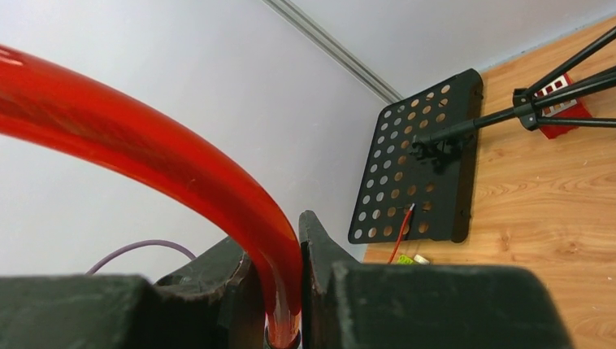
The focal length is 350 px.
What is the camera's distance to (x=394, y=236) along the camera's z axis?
69.3 cm

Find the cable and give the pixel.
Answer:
(281,281)

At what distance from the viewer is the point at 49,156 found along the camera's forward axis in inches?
22.80

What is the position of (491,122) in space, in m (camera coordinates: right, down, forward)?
(0.310, -0.088, 0.596)

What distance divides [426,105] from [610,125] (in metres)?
0.39

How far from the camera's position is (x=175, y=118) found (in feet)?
2.29

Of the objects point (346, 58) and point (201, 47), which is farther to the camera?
point (346, 58)

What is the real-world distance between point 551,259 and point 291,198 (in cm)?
49.7

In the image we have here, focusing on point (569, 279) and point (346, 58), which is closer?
point (569, 279)

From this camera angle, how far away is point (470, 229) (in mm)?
616

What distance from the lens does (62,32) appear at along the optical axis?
61.6cm

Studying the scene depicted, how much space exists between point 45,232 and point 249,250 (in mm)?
643

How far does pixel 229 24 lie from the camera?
2.604 ft

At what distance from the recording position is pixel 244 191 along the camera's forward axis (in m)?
0.07

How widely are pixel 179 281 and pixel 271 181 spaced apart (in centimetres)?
71.9

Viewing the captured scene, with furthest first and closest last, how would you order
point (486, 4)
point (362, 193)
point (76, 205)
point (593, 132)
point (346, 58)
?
1. point (346, 58)
2. point (362, 193)
3. point (486, 4)
4. point (76, 205)
5. point (593, 132)

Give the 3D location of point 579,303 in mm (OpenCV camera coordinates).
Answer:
(333, 159, 435)

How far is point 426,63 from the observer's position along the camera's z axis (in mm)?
874
